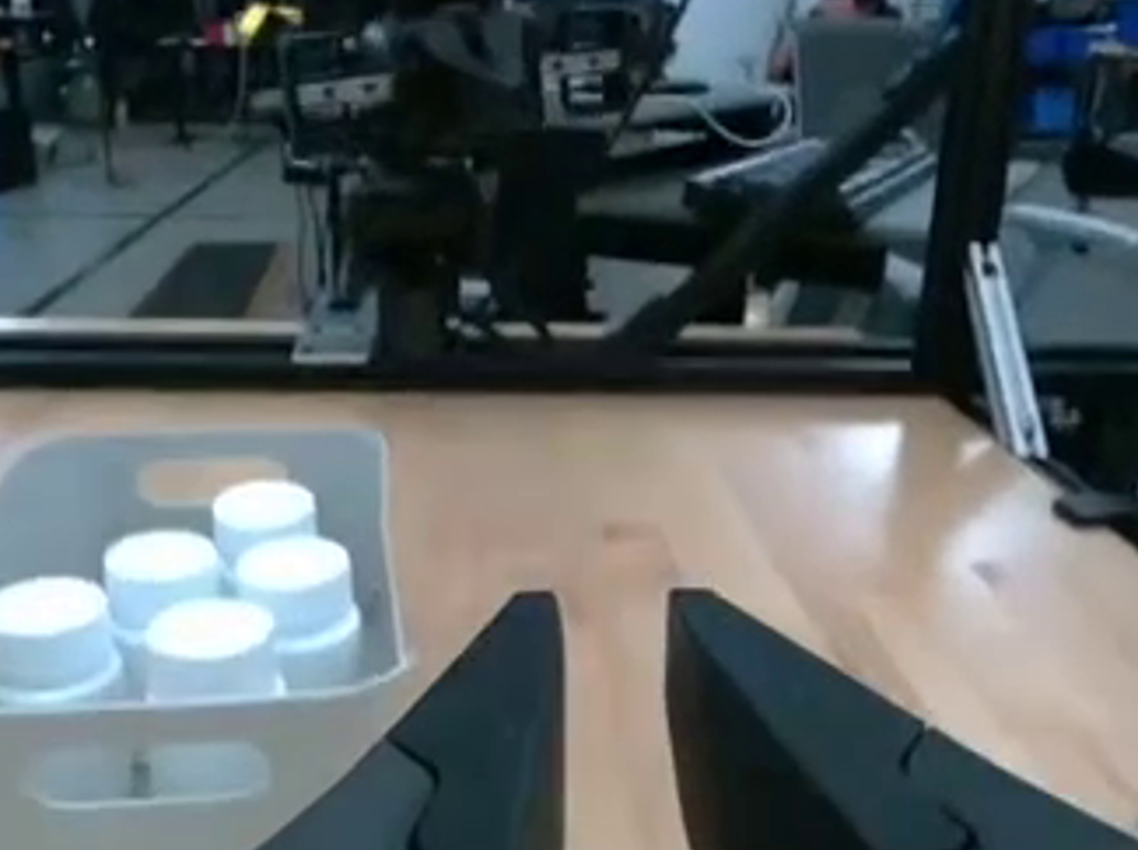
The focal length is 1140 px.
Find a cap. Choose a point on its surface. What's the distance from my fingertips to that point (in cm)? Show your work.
Where the fingertips would meet: at (605, 626), depth ≈ 11.0 cm
Cap: at (292, 575), depth ≈ 35.3 cm
Forward = object depth - fingertip depth = 35.3 - 11.0 = 24.3 cm
Right of the fingertips ≈ -7.5 cm
Down from the fingertips ≈ 2.7 cm
Total distance = √(forward² + right² + down²) = √(24.3² + (-7.5)² + 2.7²) = 25.6 cm
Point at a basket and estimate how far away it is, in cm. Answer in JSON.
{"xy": [19, 771], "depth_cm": 28.0}
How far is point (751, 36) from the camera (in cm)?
391.0
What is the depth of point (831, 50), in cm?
180.7
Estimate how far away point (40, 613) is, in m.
0.327
